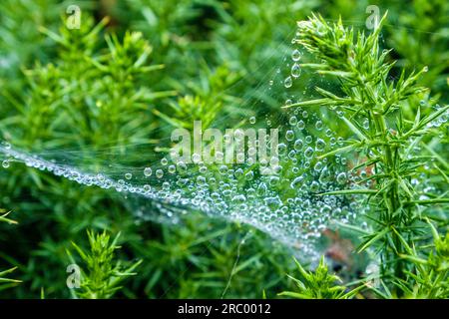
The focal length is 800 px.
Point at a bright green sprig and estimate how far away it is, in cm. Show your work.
Location: (101, 268)
Edges: (99, 298), (104, 231)
Apparent size = sqrt((104 - 99)^2 + (298 - 231)^2) = 67 px
True size ≈ 2.3 cm
Distance from the camera = focal length * true size / apparent size = 800 * 2.3 / 67 = 27.5 cm
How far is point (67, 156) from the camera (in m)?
0.338
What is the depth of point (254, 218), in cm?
31.7
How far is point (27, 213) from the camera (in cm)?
34.8
